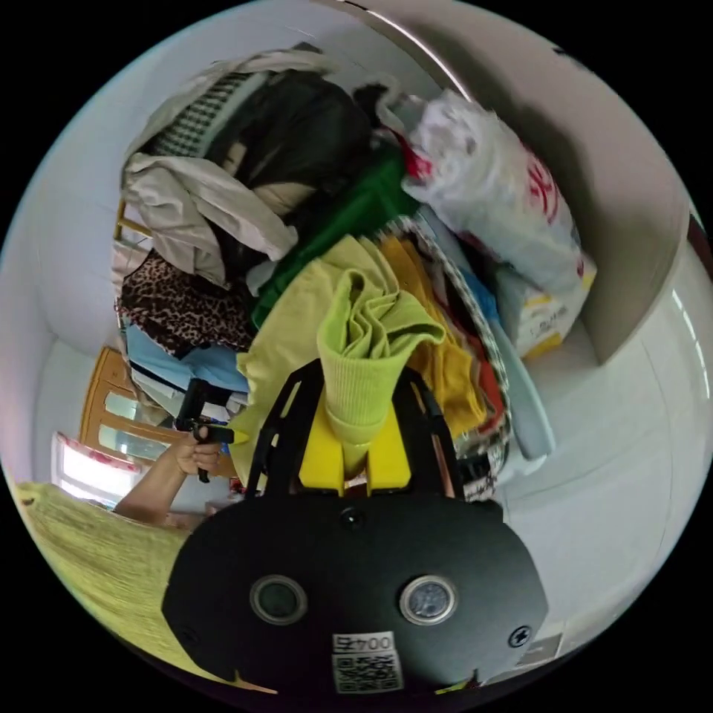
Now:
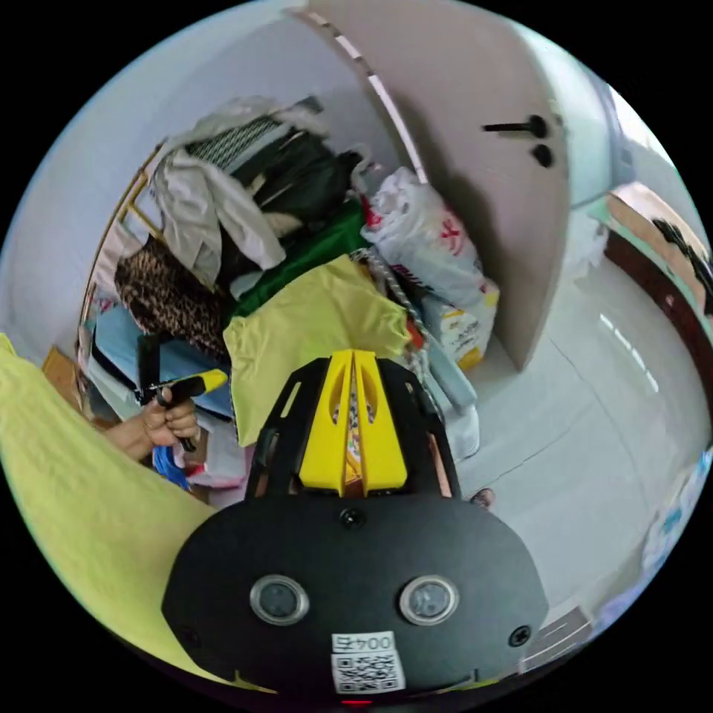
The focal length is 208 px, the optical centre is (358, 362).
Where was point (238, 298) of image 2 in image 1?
[255, 293]
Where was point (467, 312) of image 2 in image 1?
[557, 298]
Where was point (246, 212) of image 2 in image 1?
[232, 196]
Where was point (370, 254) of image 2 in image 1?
[415, 225]
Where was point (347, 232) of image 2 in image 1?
[379, 191]
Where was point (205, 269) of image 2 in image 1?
[208, 269]
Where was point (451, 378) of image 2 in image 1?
[530, 424]
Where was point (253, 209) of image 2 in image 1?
[240, 189]
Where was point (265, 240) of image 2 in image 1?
[262, 226]
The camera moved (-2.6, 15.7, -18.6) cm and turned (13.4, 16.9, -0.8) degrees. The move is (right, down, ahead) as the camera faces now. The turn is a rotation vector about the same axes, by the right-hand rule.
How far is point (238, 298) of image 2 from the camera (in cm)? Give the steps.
Match in image 1: (255, 293)
Lens distortion: too large to triangulate
Depth by eye ≈ 68.8 cm
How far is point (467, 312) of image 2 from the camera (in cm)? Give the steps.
Match in image 1: (557, 298)
Lens distortion: too large to triangulate
Depth by eye ≈ 78.0 cm
